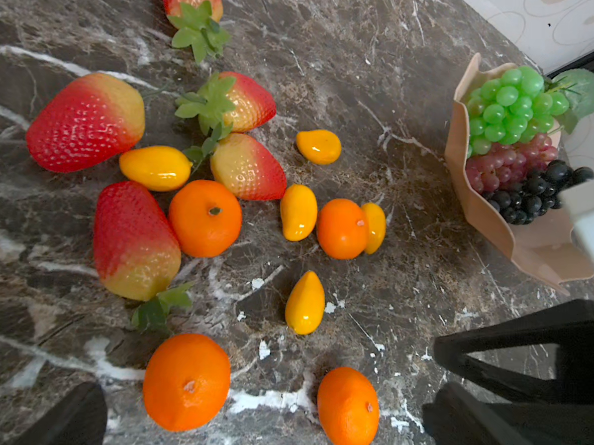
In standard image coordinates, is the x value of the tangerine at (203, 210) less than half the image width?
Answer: yes
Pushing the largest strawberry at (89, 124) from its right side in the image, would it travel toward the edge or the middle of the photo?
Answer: the edge
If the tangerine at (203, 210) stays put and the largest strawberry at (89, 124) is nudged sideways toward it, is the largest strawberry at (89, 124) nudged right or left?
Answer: right
